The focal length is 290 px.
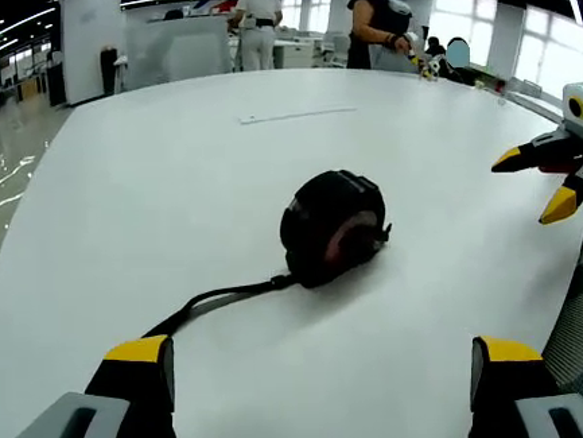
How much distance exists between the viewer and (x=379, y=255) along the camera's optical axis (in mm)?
265

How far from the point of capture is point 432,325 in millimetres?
200

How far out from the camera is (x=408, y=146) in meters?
0.49

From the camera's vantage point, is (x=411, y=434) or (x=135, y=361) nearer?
(x=135, y=361)

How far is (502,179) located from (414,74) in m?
1.37

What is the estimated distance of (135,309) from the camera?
20.8cm

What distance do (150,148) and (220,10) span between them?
694.5 centimetres

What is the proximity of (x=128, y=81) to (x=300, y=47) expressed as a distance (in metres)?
2.84

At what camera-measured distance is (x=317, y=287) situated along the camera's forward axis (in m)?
0.23

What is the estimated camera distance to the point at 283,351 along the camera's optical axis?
0.19m

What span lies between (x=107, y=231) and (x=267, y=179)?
0.708 feet

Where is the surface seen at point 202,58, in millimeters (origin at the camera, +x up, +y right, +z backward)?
(646, -389, -1000)

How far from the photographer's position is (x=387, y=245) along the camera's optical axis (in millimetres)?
276

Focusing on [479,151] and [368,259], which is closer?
[368,259]

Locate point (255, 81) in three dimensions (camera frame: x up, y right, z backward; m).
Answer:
(0.470, -0.138, -0.899)

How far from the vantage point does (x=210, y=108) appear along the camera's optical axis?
25.04 inches

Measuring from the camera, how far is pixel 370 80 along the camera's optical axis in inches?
42.23

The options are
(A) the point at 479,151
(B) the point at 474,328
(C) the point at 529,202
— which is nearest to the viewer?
(B) the point at 474,328

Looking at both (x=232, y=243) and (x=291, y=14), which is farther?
(x=291, y=14)

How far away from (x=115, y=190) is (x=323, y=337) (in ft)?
1.10

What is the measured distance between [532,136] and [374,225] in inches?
37.90

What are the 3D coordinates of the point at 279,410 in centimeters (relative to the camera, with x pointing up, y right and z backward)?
(-12.2, -1.2, -15.3)

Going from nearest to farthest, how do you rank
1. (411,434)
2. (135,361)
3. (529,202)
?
(135,361), (411,434), (529,202)
